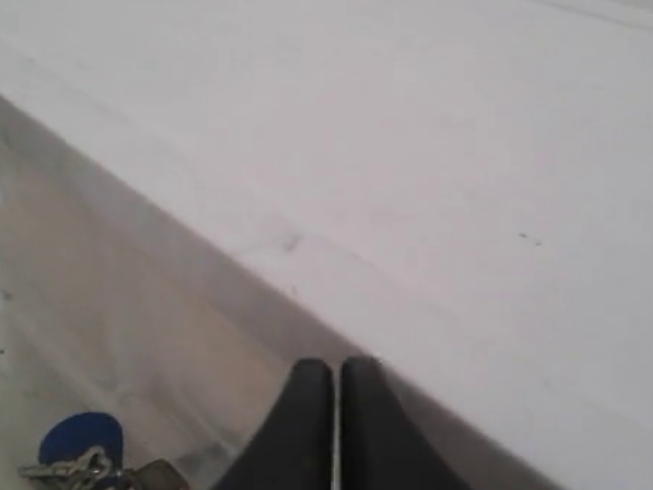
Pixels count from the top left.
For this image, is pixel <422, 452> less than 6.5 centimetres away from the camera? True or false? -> False.
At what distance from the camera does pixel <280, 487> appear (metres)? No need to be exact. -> 0.08 metres.
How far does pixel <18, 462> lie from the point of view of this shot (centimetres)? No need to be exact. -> Depth: 40 centimetres.
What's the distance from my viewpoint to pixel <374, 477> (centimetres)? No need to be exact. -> Maybe 8 centimetres.
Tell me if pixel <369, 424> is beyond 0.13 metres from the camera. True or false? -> False.
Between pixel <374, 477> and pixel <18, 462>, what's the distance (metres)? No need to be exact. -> roughly 0.37 metres
